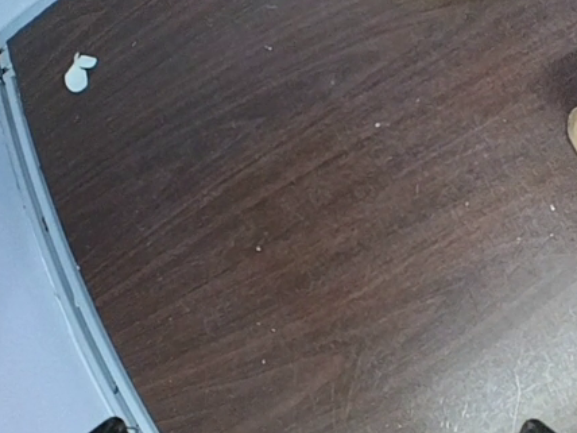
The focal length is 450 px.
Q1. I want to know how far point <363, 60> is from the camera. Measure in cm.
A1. Maybe 34.5 centimetres.

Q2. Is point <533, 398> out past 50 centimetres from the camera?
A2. no

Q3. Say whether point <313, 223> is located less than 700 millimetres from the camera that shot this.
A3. yes

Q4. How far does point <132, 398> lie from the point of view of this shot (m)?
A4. Looks like 0.349 metres.

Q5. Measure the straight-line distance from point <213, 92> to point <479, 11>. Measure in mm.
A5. Around 235 millimetres, point to point.

